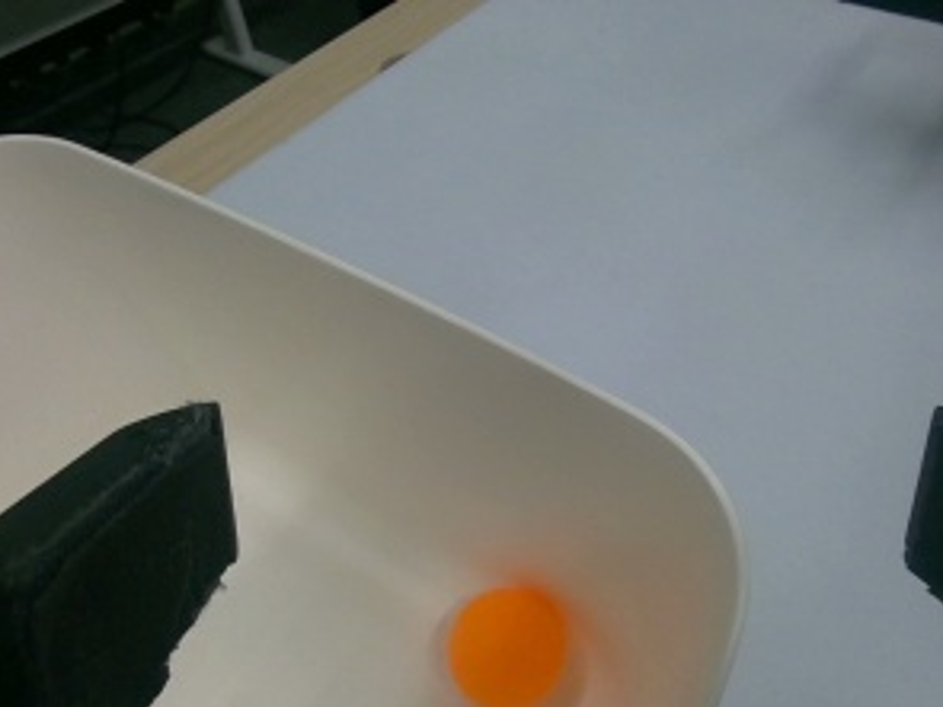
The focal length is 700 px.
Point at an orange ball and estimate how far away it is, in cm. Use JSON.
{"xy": [509, 644], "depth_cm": 23.5}
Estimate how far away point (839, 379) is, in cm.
34.4
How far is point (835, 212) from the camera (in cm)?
42.1
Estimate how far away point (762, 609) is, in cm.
27.2
